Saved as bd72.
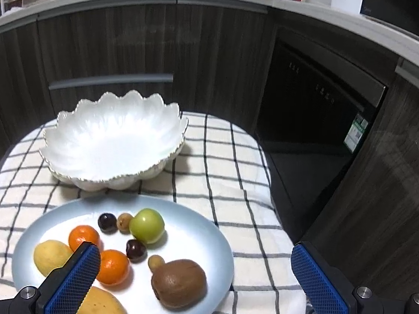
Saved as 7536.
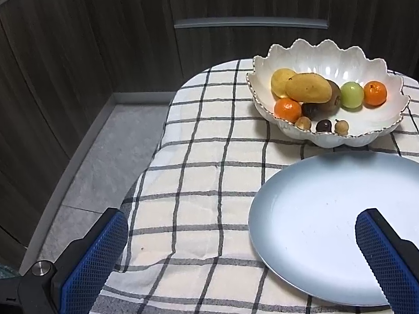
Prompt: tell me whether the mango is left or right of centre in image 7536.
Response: right

